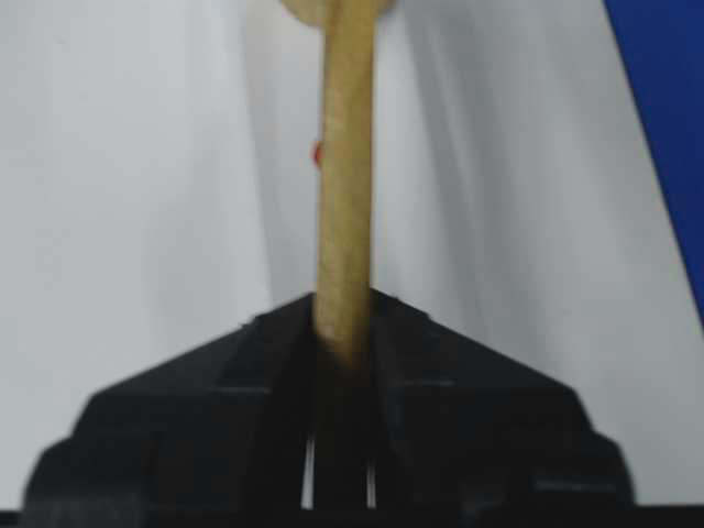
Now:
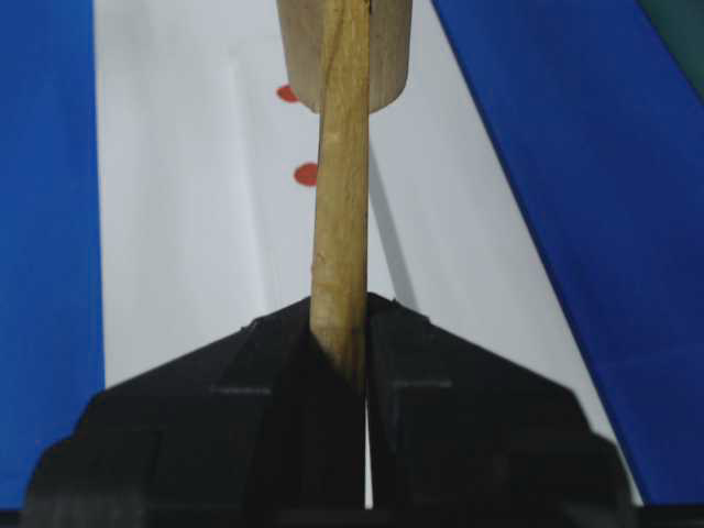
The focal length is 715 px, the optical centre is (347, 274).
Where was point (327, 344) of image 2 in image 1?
moved
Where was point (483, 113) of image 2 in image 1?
[612, 26]
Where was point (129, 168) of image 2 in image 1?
[18, 108]
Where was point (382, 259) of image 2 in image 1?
[446, 306]
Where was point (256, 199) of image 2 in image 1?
[240, 194]
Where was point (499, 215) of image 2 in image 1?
[635, 227]
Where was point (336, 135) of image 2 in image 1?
moved
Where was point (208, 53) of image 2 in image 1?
out of view
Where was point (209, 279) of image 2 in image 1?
[158, 337]
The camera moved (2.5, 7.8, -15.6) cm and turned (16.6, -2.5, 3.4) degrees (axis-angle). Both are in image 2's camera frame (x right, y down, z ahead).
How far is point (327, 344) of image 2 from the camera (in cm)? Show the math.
Match in image 1: it moved, so can't triangulate
Depth by eye ~ 12.2 cm
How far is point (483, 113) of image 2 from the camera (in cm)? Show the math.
Match in image 1: (612, 26)
Lens distortion: small
Without the rotation = (612, 26) rotated by (-16.6, 2.5, -3.4) degrees = (623, 225)
Disparity in x = 623 - 483 = 140 px
Pixels from centre = 623 - 347 = 276 px
Depth = (focal length * move right - pixels from centre * move ahead) / disparity = (715 * 2.5 - 276 * (-15.6)) / 140 = (1787.5 - (-4305.6)) / 140 = 6093.1 / 140 = 43.5 cm
